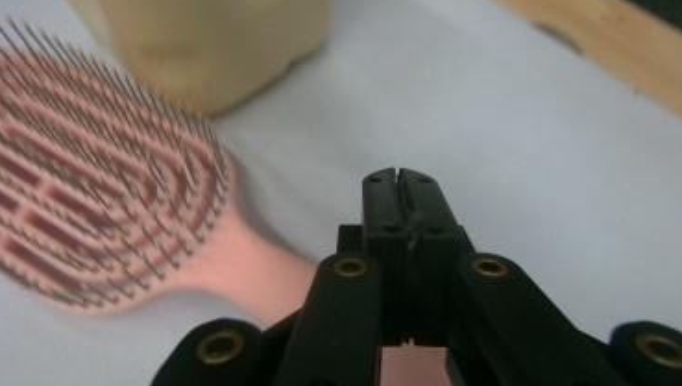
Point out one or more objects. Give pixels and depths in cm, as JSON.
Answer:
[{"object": "brush", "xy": [84, 211], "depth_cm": 13.8}]

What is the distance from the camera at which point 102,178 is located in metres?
0.143

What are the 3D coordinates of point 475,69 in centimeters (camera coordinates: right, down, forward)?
(6.4, -5.9, 18.6)

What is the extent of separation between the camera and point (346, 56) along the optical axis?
18.3 centimetres

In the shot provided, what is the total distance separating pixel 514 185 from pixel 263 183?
0.326ft

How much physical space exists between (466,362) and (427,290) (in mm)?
13

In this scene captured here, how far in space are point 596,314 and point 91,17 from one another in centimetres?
20.8

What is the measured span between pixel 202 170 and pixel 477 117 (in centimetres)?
11.6

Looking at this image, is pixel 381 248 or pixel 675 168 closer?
pixel 381 248

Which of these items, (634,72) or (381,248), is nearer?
(381,248)

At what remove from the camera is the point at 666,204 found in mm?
160

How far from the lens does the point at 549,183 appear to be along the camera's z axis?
0.526 feet

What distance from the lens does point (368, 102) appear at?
173mm

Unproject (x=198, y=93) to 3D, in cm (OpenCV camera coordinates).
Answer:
(-5.0, -3.5, 14.3)

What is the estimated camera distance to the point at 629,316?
13.8cm

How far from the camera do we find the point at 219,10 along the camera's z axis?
11.8 cm

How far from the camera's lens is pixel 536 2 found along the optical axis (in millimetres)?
243

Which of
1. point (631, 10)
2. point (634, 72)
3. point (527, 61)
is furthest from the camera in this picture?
point (631, 10)
